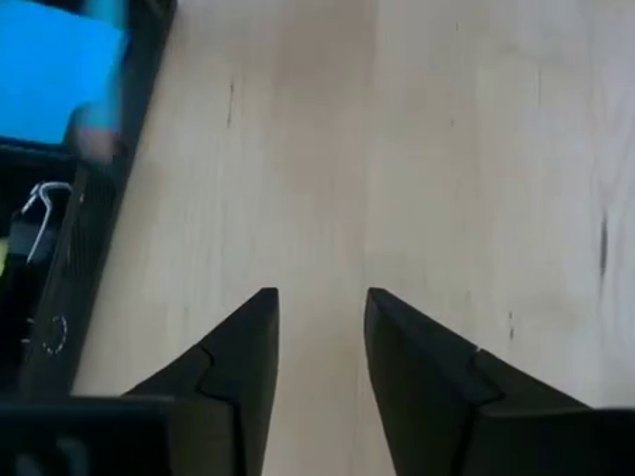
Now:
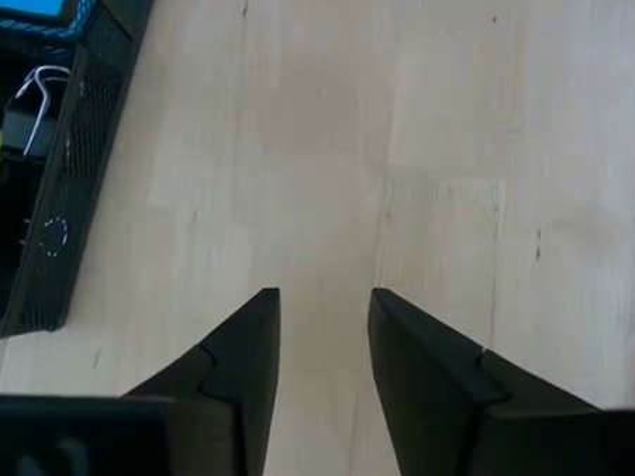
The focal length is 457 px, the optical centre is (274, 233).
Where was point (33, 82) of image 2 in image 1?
[37, 197]
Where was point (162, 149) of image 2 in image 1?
[156, 249]
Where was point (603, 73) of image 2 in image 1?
[554, 164]
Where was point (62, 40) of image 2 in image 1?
[64, 161]
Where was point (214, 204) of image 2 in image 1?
[205, 300]
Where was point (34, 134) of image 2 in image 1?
[37, 243]
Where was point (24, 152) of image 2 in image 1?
[27, 260]
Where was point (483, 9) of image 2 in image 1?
[442, 111]
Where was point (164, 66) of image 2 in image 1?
[156, 173]
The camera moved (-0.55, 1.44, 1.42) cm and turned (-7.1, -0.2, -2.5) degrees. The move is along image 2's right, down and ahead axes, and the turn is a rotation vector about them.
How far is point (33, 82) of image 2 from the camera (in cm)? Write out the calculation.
Match in image 1: (37, 197)
Lens distortion: small
Corrected for the turn = (37, 197) rotated by (7.1, 0.2, 2.5) degrees = (38, 129)
Disparity in y = 129 - 82 = 47 px
Pixels from centre = 129 - 233 = -104 px
Depth = (focal length * move down - pixels from centre * move ahead) / disparity = (457 * 1.44 - (-104) * 1.42) / 47 = (658.08 - (-147.68)) / 47 = 805.76 / 47 = 17.1 cm
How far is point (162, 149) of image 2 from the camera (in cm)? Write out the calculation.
Match in image 1: (156, 249)
Lens distortion: small
Corrected for the turn = (156, 249) rotated by (7.1, 0.2, 2.5) degrees = (158, 187)
Disparity in y = 187 - 149 = 38 px
Pixels from centre = 187 - 233 = -46 px
Depth = (focal length * move down - pixels from centre * move ahead) / disparity = (457 * 1.44 - (-46) * 1.42) / 38 = (658.08 - (-65.32)) / 38 = 723.4 / 38 = 19.0 cm
